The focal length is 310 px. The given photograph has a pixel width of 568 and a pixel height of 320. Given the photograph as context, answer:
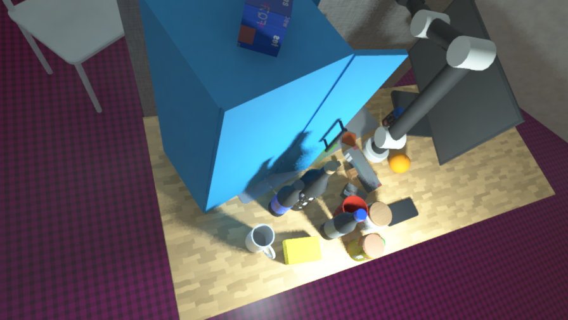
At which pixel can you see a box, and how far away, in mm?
(362,169), 1126 mm

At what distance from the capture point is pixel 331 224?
37.15 inches

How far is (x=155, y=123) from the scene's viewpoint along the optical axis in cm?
102.3

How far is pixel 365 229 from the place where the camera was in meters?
1.05

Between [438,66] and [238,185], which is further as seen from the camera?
[438,66]

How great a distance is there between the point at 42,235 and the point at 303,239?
1.39 m

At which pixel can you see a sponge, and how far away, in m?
[301, 250], 0.947 m

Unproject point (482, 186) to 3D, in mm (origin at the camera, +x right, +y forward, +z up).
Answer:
(820, 1297, -111)

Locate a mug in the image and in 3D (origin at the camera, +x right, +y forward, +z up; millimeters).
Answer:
(262, 239), at (-67, 963, -244)

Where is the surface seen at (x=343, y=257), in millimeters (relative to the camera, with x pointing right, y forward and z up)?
(192, 1015, -314)

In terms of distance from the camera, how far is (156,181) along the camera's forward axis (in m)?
0.95

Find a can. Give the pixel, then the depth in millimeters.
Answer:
(366, 247), 930 millimeters

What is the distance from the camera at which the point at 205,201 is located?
84.7 centimetres

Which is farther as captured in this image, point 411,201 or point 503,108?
point 411,201

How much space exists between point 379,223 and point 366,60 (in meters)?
0.59

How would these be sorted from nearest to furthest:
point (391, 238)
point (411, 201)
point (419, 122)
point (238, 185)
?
1. point (238, 185)
2. point (391, 238)
3. point (411, 201)
4. point (419, 122)

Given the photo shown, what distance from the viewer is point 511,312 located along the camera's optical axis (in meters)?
2.08

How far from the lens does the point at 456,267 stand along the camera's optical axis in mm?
2103

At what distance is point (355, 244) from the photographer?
975 mm

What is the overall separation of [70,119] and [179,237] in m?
1.37

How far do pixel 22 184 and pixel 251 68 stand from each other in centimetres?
173.9
